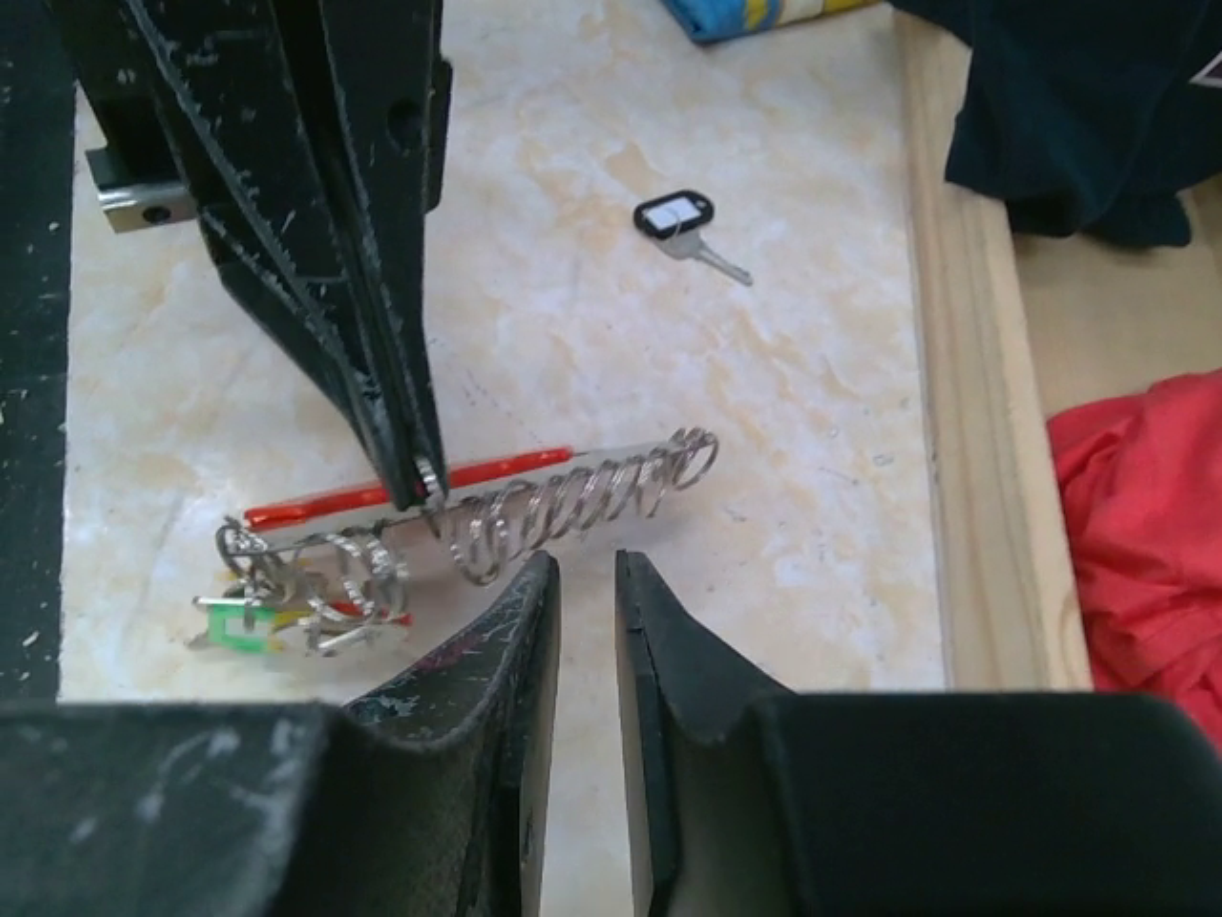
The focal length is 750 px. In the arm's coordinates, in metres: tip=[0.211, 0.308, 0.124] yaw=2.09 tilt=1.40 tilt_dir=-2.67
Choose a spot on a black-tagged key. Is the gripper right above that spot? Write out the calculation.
Black-tagged key: at (680, 211)
Where the gripper would land: (502, 693)
Gap right in the image ≈ 0.068 m
Gap up in the image ≈ 0.234 m
Image right, in the arm's axes = (cos(yaw), sin(yaw)) = (cos(2.09), sin(2.09)) = (-0.496, 0.868)
Image up, in the arm's axes = (-sin(yaw), cos(yaw)) = (-0.868, -0.496)
Move = gap right · image right + gap up · image up = 0.068 · (-0.496, 0.868) + 0.234 · (-0.868, -0.496) = (-0.237, -0.057) m
Goal = tip + move = (0.211, 0.308) + (-0.237, -0.057) = (-0.026, 0.251) m
Distance to move = √((-0.237)² + (-0.057)²) = 0.244 m
Lined up (within 0.02 m)? 0.244 ≥ 0.02, so no
